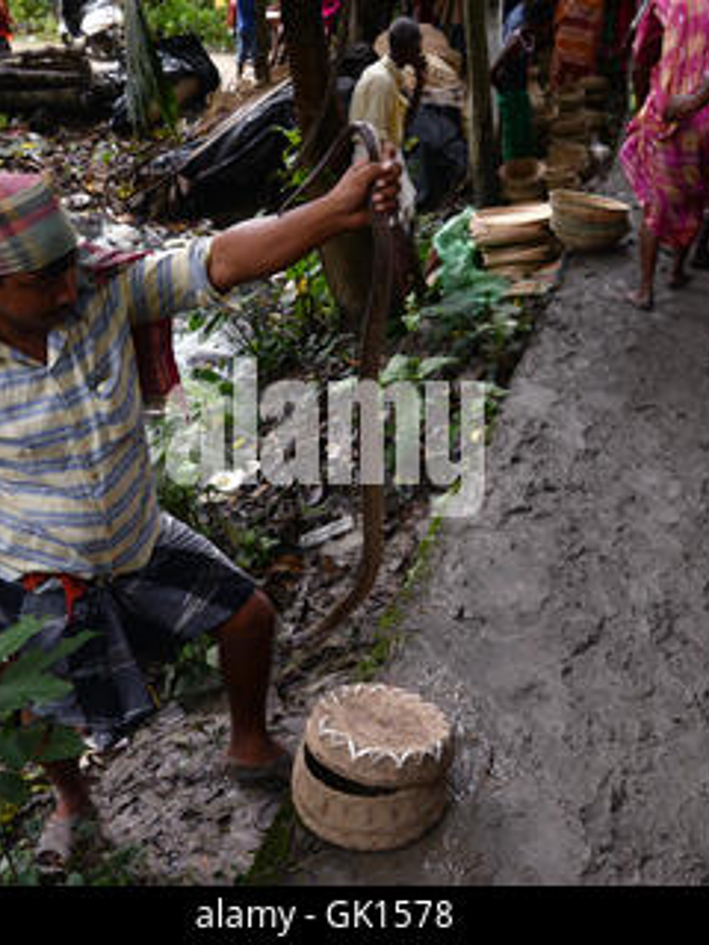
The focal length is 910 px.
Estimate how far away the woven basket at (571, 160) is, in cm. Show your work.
Edge pixels: (546, 157), (591, 157)
Physical span ≈ 34.2 cm
Apparent span = 591 − 546 = 45 px
Depth = focal length × physical span / apparent span = 910 × 34.2 / 45 = 691.6 cm
